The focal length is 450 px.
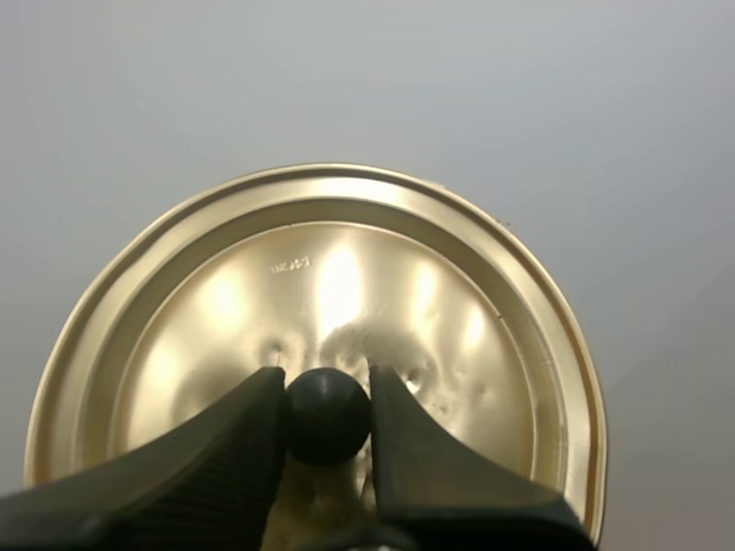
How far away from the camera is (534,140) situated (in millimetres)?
371

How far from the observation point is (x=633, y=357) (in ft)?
1.408

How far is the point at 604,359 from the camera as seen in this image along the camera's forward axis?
0.423 m

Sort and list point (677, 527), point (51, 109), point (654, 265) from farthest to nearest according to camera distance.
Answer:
point (677, 527), point (654, 265), point (51, 109)

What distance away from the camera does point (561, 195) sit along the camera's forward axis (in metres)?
0.382

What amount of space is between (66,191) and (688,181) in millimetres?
521

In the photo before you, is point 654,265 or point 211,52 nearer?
point 211,52

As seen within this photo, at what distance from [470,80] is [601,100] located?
0.116 meters

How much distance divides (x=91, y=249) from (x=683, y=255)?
513 mm

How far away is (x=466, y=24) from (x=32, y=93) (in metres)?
0.330

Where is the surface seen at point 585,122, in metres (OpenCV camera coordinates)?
(0.177, -0.129, 0.374)

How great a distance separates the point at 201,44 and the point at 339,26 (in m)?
0.105

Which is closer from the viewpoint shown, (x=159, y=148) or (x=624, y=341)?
(x=159, y=148)

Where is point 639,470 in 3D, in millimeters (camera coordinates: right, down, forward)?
(275, 205, 462)

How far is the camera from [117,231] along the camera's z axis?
0.341 m

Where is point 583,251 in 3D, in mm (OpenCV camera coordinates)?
(185, -20, 396)

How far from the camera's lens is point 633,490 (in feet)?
1.530

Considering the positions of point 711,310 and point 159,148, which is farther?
point 711,310

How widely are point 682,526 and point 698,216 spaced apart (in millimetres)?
344

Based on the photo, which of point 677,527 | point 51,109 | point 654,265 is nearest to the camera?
point 51,109

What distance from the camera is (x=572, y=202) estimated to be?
385 millimetres

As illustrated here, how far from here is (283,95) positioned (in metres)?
0.347

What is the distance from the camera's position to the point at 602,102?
375 millimetres
